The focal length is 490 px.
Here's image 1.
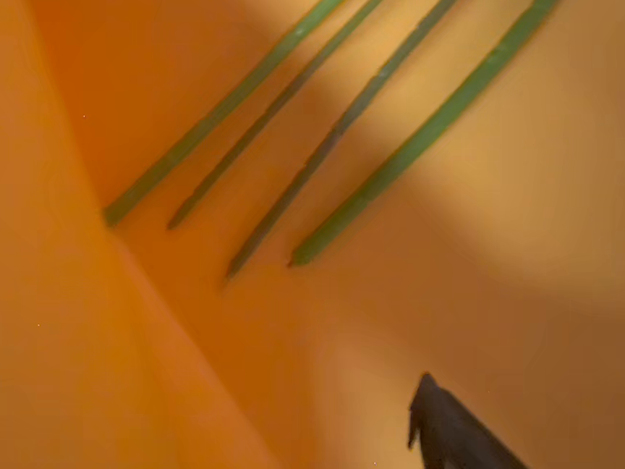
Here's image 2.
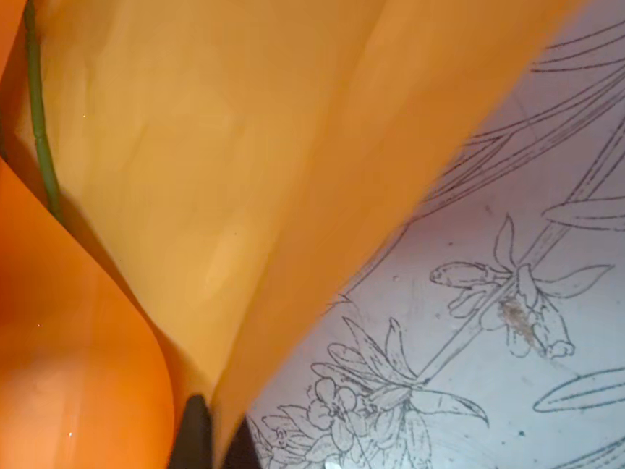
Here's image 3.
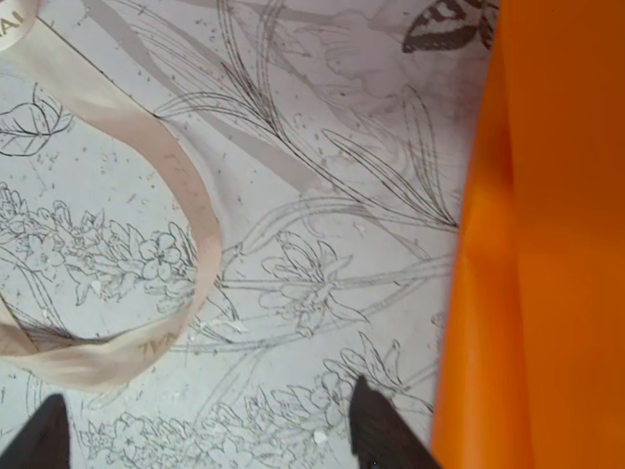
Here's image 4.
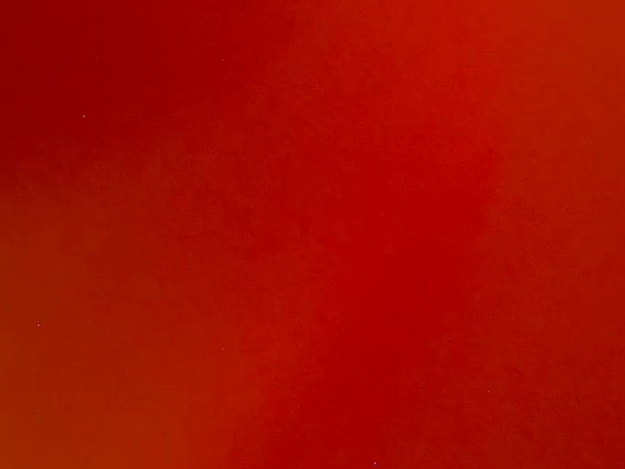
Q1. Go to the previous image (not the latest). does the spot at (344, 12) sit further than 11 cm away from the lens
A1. Yes.

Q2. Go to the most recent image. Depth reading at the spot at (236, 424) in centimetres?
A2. Somewhere near 2.7 cm.

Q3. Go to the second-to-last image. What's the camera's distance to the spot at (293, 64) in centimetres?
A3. 22.7 cm or so.

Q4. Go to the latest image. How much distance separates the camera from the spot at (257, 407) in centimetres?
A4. Roughly 2.7 cm from the viewpoint.

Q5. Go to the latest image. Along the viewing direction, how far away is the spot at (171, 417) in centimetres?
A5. Roughly 2.6 cm from the viewpoint.

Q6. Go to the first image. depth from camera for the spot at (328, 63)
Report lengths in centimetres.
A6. Roughly 16.2 cm.

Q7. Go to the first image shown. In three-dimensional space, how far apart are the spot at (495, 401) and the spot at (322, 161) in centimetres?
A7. I'd say 8.5 cm.

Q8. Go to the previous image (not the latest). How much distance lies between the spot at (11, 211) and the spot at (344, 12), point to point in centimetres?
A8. Estimated: 19.2 cm.

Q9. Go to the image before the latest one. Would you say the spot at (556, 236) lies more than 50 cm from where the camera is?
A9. No.

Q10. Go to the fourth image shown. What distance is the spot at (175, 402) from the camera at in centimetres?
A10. Estimated at 2.6 cm.

